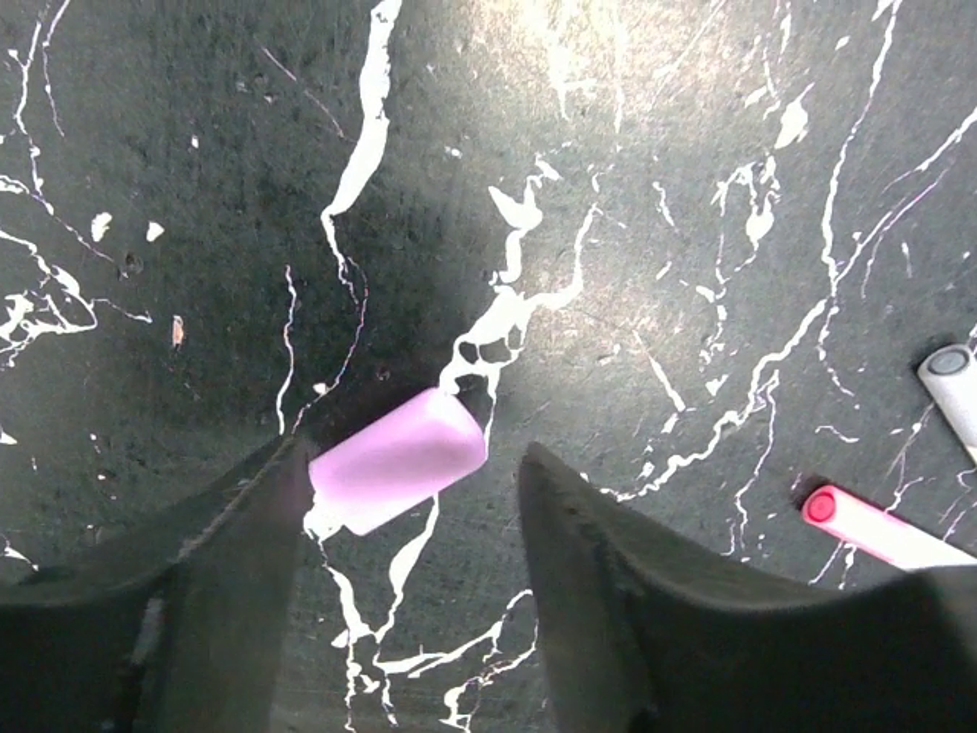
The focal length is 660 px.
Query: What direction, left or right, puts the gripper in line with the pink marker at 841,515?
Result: Right.
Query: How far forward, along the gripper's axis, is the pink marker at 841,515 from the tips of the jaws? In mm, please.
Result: 6mm.
